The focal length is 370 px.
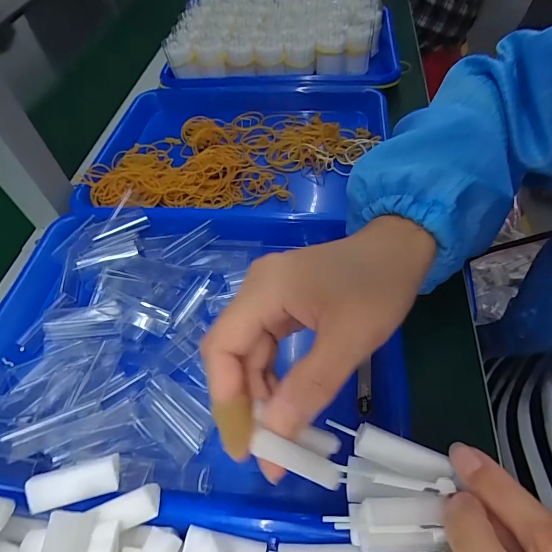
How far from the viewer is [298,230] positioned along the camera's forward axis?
35.2 centimetres

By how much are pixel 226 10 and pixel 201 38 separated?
86 mm

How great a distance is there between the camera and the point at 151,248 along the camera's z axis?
345 mm

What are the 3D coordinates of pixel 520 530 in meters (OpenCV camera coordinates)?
(0.095, 0.099, 0.144)

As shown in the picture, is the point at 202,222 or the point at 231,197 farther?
the point at 231,197

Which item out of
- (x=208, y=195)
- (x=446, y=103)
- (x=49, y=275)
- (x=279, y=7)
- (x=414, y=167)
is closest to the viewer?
(x=414, y=167)

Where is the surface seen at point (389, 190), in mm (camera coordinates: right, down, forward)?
(62, -47, 204)

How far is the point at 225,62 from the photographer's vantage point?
49.4 cm

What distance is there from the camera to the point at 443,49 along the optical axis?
108.0 cm

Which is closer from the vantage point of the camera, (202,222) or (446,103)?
(446,103)

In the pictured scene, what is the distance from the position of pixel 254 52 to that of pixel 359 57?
0.149 m

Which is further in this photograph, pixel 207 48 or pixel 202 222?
pixel 207 48

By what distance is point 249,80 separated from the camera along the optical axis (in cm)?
49.5

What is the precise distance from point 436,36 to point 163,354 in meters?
1.202

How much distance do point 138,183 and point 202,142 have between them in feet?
0.344

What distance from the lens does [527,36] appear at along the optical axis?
25.8cm

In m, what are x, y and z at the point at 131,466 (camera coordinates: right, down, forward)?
(-0.093, 0.123, 0.240)

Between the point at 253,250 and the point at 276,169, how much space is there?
0.117m

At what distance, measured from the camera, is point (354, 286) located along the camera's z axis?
16.9 cm

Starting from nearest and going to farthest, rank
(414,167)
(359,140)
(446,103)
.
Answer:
(414,167) → (446,103) → (359,140)

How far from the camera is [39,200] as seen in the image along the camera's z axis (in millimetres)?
364

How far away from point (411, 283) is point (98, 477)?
205 mm

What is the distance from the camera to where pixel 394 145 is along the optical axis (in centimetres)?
23.2
